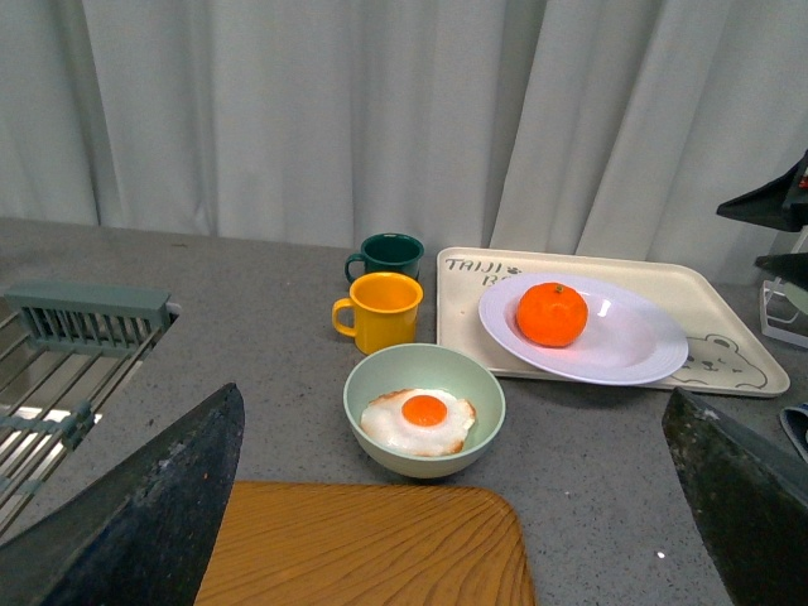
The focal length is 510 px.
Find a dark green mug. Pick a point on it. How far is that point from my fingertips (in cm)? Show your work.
Where the fingertips would meet: at (454, 401), depth ≈ 10.2 cm
Dark green mug: at (388, 258), depth ≈ 63.9 cm
Forward = object depth - fingertip depth = 63.9 - 10.2 = 53.7 cm
Right of the fingertips ≈ -2.9 cm
Down from the fingertips ≈ -8.4 cm
Distance = √(forward² + right² + down²) = √(53.7² + (-2.9)² + (-8.4)²) = 54.4 cm
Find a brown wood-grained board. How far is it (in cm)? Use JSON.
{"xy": [365, 551], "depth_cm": 34.8}
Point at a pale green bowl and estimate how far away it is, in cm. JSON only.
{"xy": [424, 466], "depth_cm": 37.5}
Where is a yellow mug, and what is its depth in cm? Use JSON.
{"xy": [378, 312], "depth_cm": 50.5}
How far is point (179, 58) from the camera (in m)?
0.640
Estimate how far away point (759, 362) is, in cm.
57.1
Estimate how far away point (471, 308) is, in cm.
63.4
